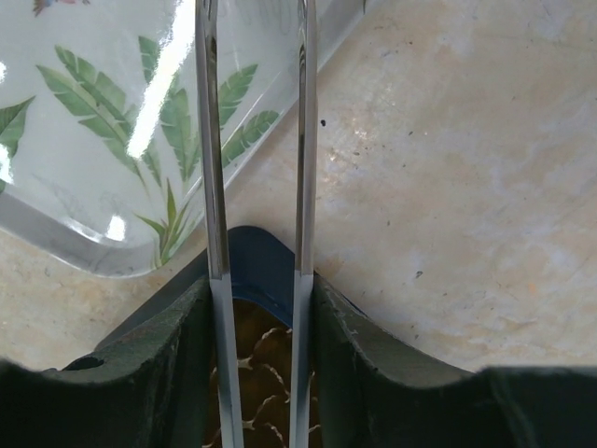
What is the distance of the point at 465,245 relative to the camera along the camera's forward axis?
24.9cm

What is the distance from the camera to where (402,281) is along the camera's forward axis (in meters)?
0.263

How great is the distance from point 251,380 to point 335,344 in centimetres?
17.7

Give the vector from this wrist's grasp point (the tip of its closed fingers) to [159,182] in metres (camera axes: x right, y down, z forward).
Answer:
(-0.064, -0.044, 0.070)

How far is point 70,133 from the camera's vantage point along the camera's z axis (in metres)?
0.201

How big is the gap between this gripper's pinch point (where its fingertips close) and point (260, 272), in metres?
0.060

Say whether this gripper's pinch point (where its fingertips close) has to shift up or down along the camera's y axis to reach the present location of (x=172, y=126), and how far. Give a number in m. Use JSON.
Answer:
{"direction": "up", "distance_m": 0.071}

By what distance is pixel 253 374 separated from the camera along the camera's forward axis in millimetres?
244

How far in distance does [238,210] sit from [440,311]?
0.153 meters

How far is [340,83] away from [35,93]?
14.9 centimetres

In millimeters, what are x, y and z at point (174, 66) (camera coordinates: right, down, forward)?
(-58, -74, 186)

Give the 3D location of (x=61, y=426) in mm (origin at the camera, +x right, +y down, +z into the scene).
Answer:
(-24, 21, 39)

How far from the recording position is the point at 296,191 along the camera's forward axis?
0.747 feet

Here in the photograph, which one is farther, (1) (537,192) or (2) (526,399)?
(1) (537,192)

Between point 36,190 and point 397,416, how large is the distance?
0.776ft

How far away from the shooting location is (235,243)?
22.4 centimetres

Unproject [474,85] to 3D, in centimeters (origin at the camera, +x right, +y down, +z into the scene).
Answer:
(8.5, -6.7, 20.0)

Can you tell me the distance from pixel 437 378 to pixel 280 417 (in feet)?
0.769

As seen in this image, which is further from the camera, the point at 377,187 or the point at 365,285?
the point at 365,285

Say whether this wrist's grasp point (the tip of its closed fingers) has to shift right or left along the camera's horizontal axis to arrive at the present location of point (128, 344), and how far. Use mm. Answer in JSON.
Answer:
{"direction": "left", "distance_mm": 23}

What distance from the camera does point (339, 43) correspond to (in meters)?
0.175

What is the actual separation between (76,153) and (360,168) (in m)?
0.152

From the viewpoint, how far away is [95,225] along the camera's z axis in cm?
23.3

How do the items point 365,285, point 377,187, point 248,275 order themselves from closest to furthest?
point 248,275 → point 377,187 → point 365,285

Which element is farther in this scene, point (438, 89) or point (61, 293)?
point (61, 293)

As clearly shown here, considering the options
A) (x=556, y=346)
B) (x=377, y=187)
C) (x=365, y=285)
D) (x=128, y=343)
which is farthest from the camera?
(x=556, y=346)

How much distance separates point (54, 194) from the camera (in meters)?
0.220
